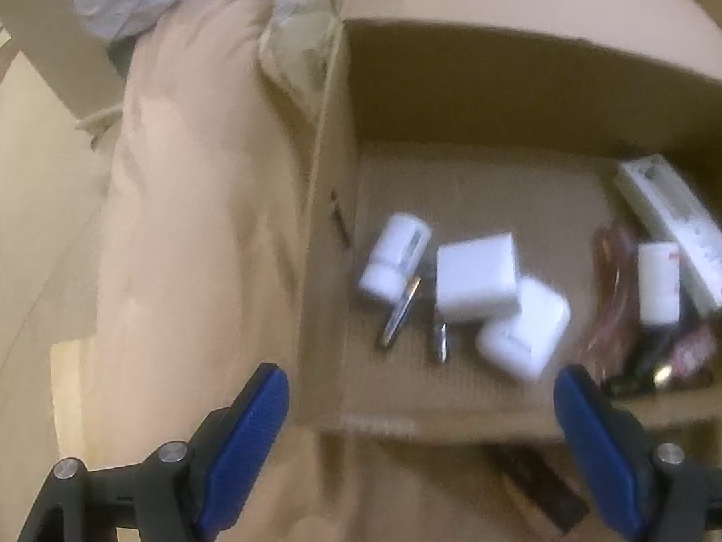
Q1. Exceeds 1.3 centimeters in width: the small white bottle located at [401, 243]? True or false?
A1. True

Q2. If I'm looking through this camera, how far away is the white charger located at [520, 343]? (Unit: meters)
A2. About 0.218 meters.

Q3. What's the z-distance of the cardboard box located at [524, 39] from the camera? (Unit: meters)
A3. 0.185 meters from the camera.

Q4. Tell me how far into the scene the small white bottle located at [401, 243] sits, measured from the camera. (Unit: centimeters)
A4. Estimated at 22.7 centimeters.

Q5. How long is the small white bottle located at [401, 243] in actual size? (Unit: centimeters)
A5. That's around 5.1 centimeters.

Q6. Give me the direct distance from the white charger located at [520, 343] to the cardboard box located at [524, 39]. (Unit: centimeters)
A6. approx 16.2 centimeters

